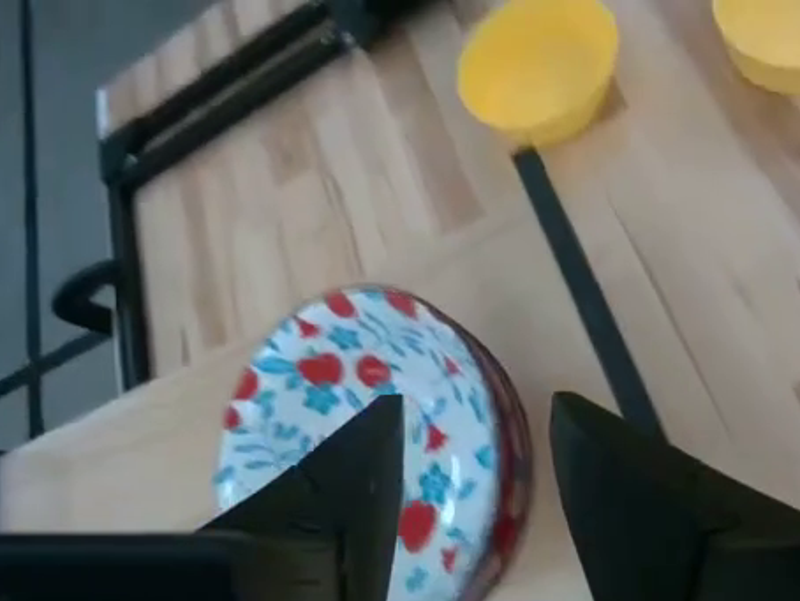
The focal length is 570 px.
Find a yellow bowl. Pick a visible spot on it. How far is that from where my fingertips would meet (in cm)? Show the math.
Where the fingertips would meet: pixel (483, 422), depth ~ 11.0 cm
Yellow bowl: pixel (541, 50), depth ~ 44.1 cm
Forward = object depth - fingertip depth = 44.1 - 11.0 = 33.1 cm
Right of the fingertips ~ 7.6 cm
Down from the fingertips ~ -23.1 cm
Distance = sqrt(forward**2 + right**2 + down**2) = sqrt(33.1**2 + 7.6**2 + (-23.1)**2) = 41.1 cm
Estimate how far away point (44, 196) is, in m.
2.02
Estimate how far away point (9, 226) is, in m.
2.03
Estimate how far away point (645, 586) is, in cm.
7.1
